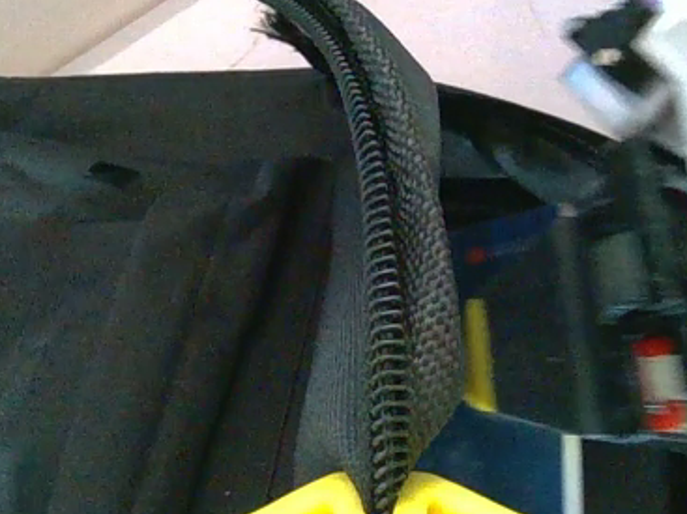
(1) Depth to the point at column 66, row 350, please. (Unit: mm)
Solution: 294 mm
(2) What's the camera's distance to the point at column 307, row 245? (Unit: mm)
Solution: 311 mm
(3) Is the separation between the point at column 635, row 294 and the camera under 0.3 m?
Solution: yes
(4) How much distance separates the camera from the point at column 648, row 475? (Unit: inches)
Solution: 10.1 in
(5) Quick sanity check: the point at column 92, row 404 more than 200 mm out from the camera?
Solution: yes
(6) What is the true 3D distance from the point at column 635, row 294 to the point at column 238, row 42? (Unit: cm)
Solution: 36.9 cm
